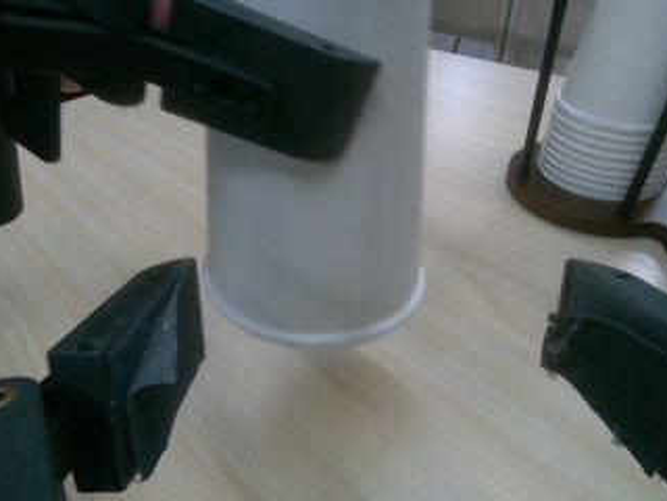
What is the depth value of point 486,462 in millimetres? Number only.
164
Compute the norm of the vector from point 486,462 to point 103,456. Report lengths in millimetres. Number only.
142
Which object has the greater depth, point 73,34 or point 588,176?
point 588,176
